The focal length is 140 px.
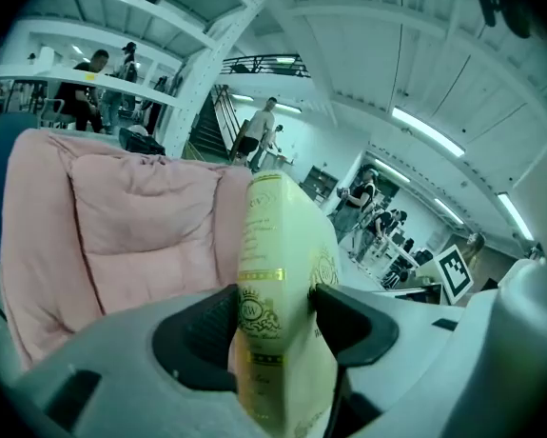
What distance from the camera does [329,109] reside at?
2666 mm

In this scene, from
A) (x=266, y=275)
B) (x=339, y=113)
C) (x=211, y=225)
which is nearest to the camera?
(x=266, y=275)

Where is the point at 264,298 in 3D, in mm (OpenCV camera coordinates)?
(-5, 45, 75)

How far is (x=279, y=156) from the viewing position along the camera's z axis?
4.045 m

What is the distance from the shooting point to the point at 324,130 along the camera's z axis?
353.3cm

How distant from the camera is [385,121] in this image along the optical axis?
1923 millimetres

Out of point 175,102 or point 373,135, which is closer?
point 175,102

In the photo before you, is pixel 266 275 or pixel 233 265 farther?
pixel 233 265

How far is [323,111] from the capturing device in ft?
10.997

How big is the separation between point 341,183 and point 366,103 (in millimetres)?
2066

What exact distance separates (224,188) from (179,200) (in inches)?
6.14

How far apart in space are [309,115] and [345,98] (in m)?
1.543

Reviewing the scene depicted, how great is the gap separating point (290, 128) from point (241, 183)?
4.387 metres

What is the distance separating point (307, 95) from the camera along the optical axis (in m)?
2.912

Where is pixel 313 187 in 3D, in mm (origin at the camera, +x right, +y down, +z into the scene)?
(1144, -914, 3961)

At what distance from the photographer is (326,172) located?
3.744 m

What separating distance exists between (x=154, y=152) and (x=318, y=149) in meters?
3.913

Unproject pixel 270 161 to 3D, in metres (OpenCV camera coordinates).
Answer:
(-0.091, -1.756, 4.176)

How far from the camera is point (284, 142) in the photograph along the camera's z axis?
13.352ft

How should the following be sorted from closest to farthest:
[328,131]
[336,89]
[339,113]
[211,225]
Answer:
[211,225] < [336,89] < [339,113] < [328,131]

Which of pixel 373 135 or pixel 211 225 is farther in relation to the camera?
pixel 373 135

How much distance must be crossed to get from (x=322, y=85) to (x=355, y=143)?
186.1 cm

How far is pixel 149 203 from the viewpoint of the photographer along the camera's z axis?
0.253m
